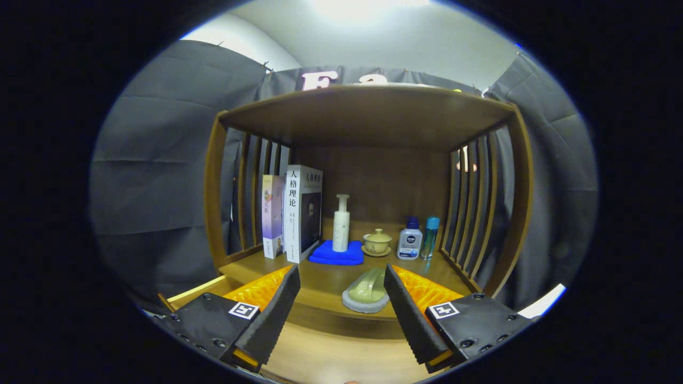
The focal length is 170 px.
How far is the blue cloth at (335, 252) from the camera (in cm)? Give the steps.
Actual size ≈ 12.7 cm
Endpoints: (313, 252), (363, 253)
Size in the image = sqrt((363 - 313)^2 + (253 - 252)^2) = 50 px
Distance from the camera = focal length * actual size / size in the image = 170 * 12.7 / 50 = 43.2 cm
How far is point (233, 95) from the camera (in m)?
0.77
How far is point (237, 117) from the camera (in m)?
0.28
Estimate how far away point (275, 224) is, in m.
0.41
